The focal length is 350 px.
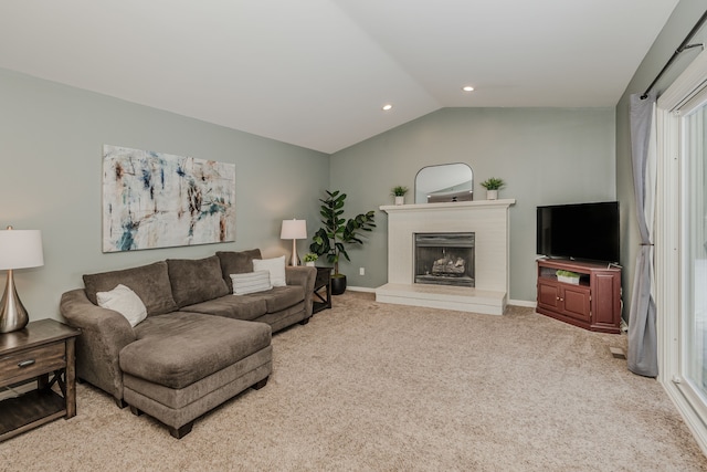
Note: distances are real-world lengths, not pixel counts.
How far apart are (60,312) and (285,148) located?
11.3 feet

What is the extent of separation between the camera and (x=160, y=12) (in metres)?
2.40

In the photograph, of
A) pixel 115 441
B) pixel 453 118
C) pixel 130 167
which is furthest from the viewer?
pixel 453 118

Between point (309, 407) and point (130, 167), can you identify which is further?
point (130, 167)

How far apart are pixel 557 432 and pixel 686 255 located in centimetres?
155

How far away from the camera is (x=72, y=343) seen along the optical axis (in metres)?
2.27

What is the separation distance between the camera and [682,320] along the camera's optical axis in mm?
2461

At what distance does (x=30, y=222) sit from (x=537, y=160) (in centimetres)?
551

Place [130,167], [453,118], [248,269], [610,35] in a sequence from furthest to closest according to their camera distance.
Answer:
[453,118] → [248,269] → [130,167] → [610,35]

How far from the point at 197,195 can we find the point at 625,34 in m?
4.20

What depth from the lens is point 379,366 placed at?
300cm

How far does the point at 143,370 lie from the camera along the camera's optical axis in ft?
6.89

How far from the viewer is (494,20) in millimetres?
2656

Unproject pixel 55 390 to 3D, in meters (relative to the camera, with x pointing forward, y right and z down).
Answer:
(2.59, -2.18, 1.13)

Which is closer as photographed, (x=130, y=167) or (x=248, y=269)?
(x=130, y=167)

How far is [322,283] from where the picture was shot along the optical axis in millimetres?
4848

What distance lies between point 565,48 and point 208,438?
3864mm

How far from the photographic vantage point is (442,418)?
2207 mm

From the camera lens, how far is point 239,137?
4.54 m

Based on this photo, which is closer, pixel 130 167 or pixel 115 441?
pixel 115 441

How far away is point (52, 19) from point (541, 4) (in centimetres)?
320

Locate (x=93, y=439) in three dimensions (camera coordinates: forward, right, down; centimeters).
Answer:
(201, -148, 116)

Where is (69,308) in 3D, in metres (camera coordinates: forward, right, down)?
(2.56, -2.07, 0.53)
